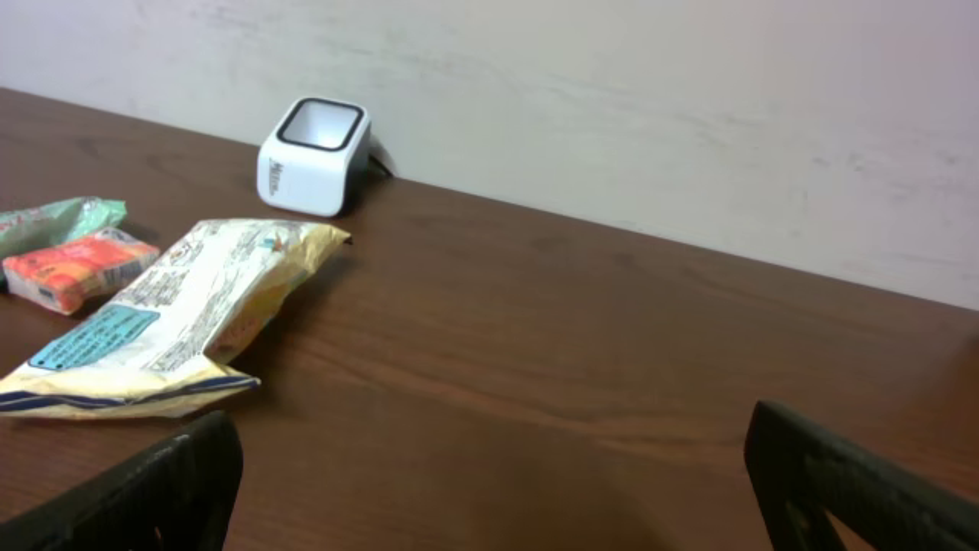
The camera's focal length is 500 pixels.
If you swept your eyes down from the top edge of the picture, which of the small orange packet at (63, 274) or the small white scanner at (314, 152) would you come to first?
the small white scanner

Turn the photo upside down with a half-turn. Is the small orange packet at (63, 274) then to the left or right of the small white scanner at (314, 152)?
right

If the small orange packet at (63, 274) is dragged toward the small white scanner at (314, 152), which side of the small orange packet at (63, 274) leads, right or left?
right

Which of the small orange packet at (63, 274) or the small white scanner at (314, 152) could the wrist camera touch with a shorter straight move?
the small orange packet

